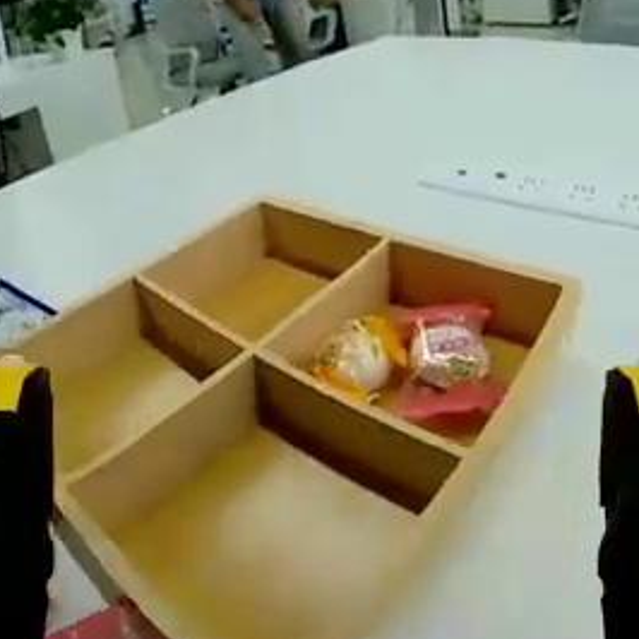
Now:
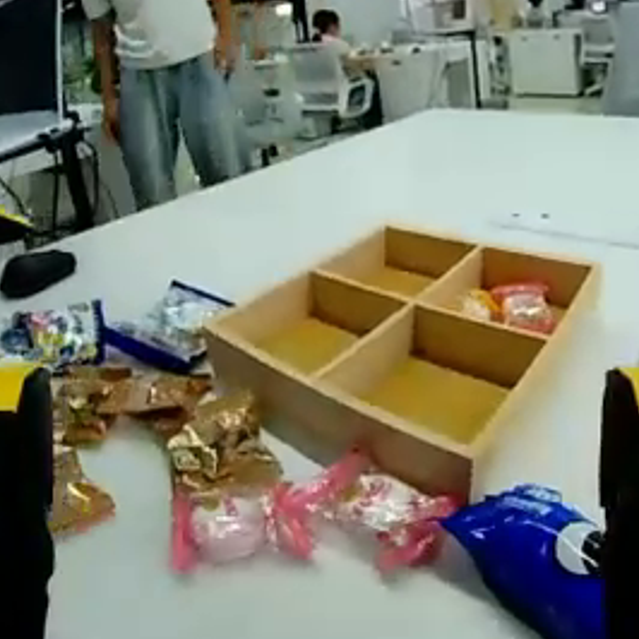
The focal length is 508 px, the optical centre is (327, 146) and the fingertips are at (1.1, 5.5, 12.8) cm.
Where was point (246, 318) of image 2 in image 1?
[46, 346]
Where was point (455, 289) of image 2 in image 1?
[335, 317]
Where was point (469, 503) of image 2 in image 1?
out of view
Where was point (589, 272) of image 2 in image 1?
[560, 294]
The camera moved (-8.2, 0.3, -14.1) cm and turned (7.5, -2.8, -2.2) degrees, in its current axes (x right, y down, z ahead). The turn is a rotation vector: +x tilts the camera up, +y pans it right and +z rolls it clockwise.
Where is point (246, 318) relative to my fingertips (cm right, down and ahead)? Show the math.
In image 1: (46, 346)
Lens distortion: too large to triangulate
Depth by eye ≈ 34.6 cm
Right of the camera ≈ -5.8 cm
Down from the camera ≈ 12.3 cm
From the fingertips = (right, down, depth) − fingertips = (-5.8, 12.3, 34.6) − (1.1, 5.5, 12.8) = (-6.9, 6.8, 21.8) cm
Between the fingers? no
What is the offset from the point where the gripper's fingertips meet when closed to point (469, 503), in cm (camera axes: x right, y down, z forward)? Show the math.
In image 1: out of view, so can't triangulate
Depth by eye ≈ 19.2 cm
Right of the camera ≈ 6.8 cm
Down from the camera ≈ 17.1 cm
From the fingertips = (right, down, depth) − fingertips = (6.8, 17.1, 19.2) − (1.1, 5.5, 12.8) = (5.7, 11.6, 6.4) cm
Between the fingers? no
